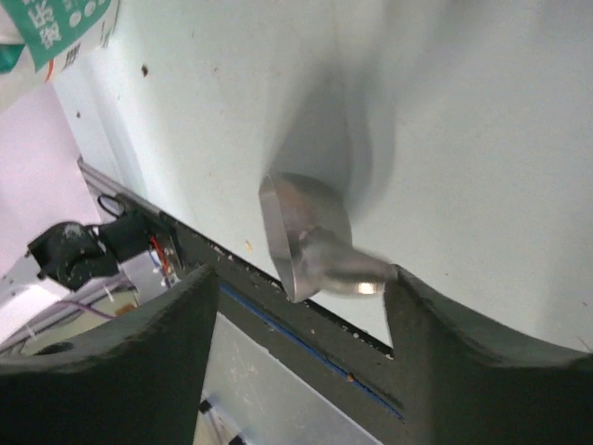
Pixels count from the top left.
- Check which of the point at x=580, y=342 and the point at x=208, y=205 is farther from the camera.
= point at x=208, y=205
- Check which of the point at x=109, y=241 and the point at x=554, y=125 is farther from the camera.
= point at x=109, y=241
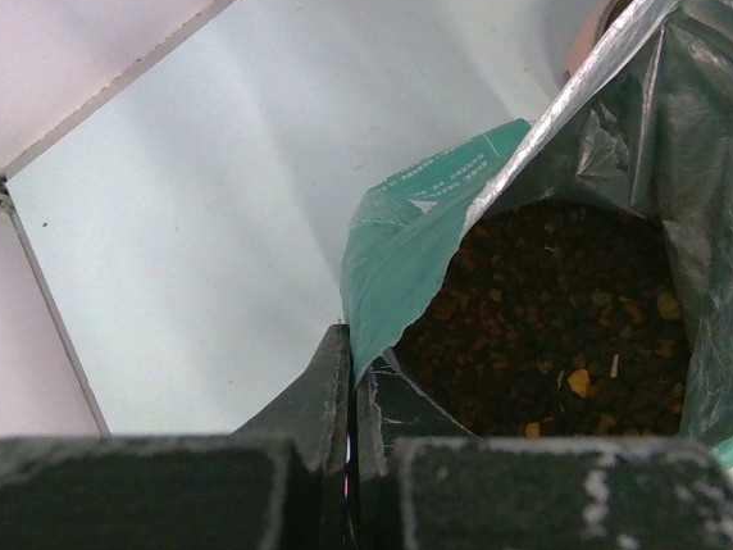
- Check which of the point at x=619, y=101 and the point at x=60, y=55 is farther from the camera.
= point at x=60, y=55
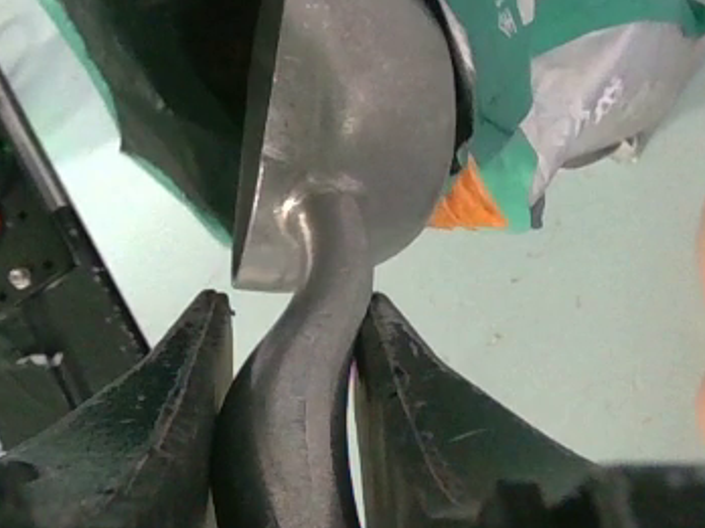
- Check which of the point at x=39, y=401 and the point at x=430, y=21 is farther from the camera.
= point at x=39, y=401
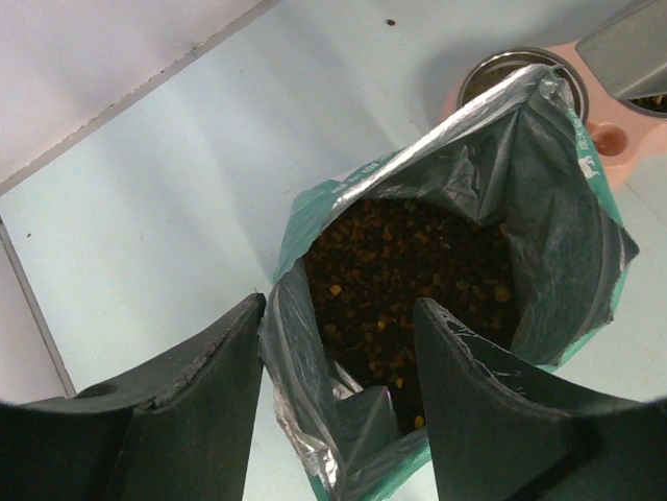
- Check which of the point at x=1, y=124 and the point at x=527, y=123 is farther from the camera.
= point at x=1, y=124
